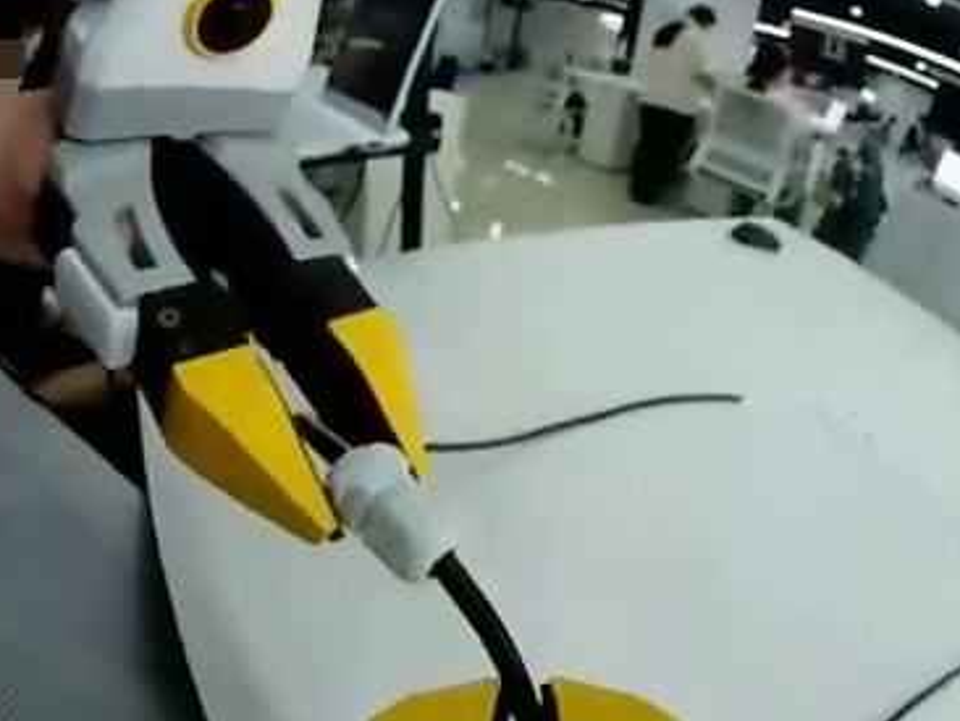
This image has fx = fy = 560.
In real life, the gland is about 33 mm long.
The gland has a depth from the camera of 116 mm.
